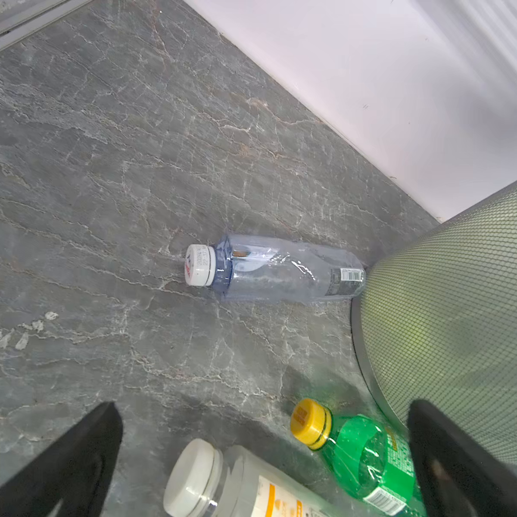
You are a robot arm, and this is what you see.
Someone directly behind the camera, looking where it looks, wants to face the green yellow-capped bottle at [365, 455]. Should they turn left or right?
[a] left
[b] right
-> [b]
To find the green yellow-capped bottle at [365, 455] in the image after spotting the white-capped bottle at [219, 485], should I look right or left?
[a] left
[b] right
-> [b]
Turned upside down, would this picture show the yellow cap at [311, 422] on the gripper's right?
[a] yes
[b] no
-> [b]
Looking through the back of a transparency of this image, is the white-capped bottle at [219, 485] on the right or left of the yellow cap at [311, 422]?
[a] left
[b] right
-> [b]
